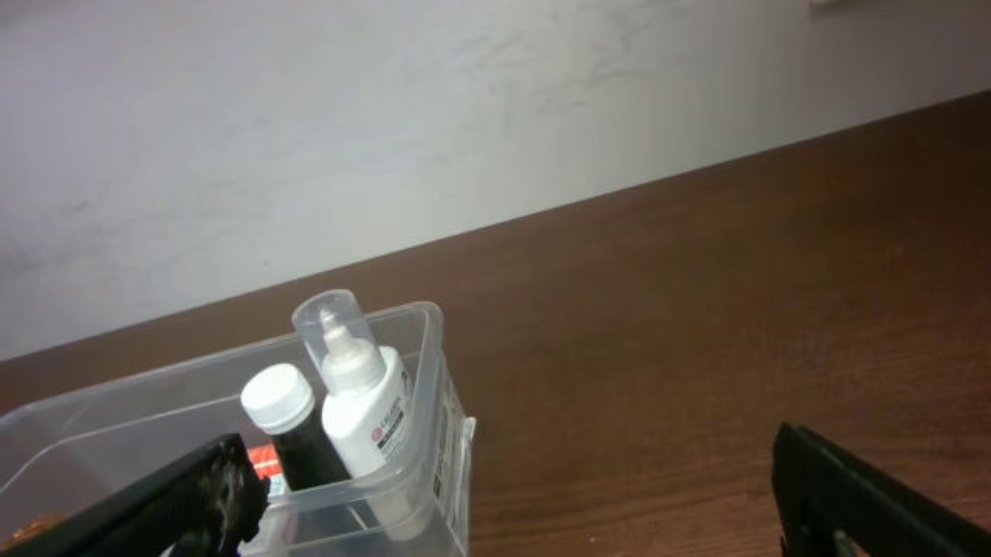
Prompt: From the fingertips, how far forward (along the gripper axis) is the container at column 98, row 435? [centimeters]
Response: 21.2 centimeters

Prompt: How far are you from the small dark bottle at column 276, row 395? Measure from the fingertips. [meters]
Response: 0.186 meters

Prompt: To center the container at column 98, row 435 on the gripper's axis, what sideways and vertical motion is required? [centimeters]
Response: Left: 29.2 centimeters, down: 18.9 centimeters

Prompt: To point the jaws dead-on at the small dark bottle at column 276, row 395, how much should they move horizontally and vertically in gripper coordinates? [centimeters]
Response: Left: 10.6 centimeters, down: 8.4 centimeters

